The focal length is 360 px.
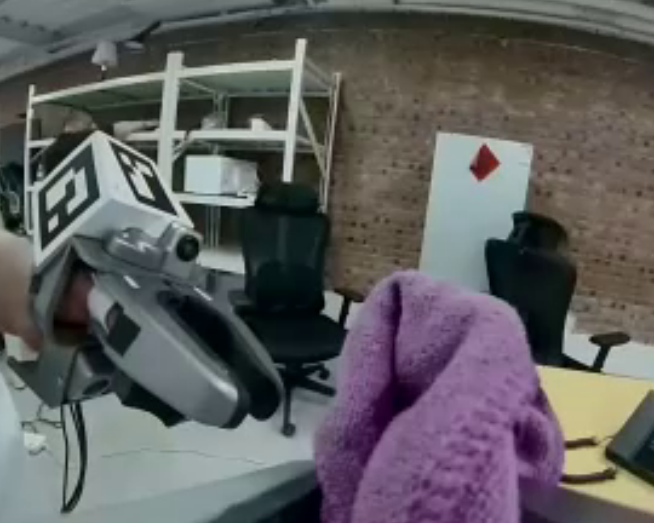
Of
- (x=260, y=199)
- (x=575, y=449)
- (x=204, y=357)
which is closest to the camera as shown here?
(x=204, y=357)

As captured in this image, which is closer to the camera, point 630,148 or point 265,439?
point 265,439

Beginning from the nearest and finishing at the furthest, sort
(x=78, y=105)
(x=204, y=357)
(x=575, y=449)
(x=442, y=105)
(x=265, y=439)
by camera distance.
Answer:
(x=204, y=357)
(x=575, y=449)
(x=265, y=439)
(x=442, y=105)
(x=78, y=105)

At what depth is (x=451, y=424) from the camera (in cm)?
6.5

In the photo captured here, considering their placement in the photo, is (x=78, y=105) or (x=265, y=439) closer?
(x=265, y=439)

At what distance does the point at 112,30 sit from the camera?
122.44 inches

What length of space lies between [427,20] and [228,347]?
2.719 metres

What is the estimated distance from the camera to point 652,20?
1449 mm

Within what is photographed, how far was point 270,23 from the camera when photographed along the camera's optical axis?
2595 mm

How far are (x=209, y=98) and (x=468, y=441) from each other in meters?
3.186

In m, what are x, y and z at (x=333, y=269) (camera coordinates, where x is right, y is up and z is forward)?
(0.042, -0.060, 2.671)

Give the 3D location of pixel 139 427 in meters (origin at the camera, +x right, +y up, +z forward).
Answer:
(-0.877, -0.735, 1.535)

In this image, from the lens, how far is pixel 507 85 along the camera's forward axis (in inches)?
83.16

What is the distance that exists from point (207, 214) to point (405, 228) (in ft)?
5.026

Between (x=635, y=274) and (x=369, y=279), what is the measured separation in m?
1.859

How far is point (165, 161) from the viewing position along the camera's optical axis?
2318mm

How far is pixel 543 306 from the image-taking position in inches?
48.65

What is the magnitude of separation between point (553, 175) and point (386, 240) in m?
1.200

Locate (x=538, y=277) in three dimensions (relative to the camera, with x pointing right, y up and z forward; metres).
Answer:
(0.788, -0.050, 1.238)

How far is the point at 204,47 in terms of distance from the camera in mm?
2810

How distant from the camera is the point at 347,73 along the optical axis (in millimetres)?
2451

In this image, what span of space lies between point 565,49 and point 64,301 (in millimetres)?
2810

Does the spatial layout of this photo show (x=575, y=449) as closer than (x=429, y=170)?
Yes
